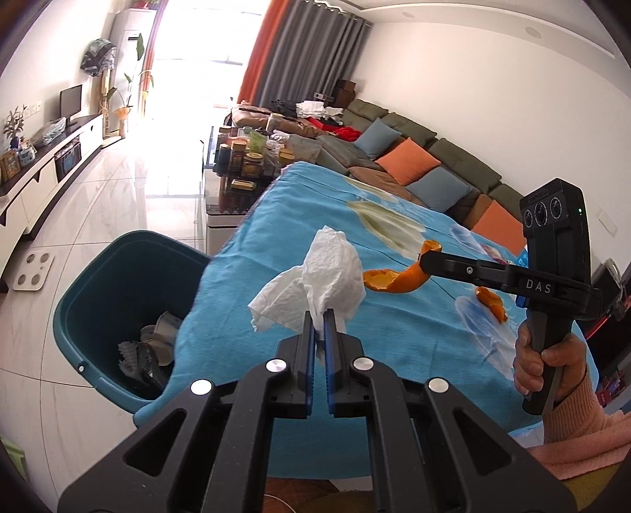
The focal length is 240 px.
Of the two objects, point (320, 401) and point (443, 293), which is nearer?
point (320, 401)

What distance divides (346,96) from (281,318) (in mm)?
3691

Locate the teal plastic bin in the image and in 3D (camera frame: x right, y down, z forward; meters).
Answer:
[118,299], at (-0.264, 0.060, 0.236)

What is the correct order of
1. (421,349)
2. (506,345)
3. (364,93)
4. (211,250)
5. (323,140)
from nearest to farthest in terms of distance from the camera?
(421,349) < (506,345) < (211,250) < (323,140) < (364,93)

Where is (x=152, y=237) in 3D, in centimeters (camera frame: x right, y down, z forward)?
(-21.2, -2.2, 25.9)

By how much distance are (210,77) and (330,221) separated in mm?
4082

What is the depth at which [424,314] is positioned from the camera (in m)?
0.243

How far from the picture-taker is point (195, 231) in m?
1.293

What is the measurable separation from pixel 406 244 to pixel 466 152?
1869mm

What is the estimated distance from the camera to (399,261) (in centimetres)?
30.7

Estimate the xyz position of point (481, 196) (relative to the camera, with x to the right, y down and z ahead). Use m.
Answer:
(1.176, -0.417, 1.424)

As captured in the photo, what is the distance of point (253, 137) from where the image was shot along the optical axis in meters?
1.096

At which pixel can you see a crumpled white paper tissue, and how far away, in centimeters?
(319,276), 12.9 centimeters

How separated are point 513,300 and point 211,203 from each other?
935mm

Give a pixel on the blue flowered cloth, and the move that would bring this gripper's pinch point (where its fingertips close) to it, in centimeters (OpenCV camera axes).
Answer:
[394,355], offset (6.7, 5.2, 5.9)

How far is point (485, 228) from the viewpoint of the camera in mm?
1296

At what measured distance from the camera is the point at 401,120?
2.118 meters

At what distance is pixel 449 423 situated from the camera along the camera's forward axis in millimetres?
47

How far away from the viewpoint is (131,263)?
250 mm

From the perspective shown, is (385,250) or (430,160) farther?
(430,160)
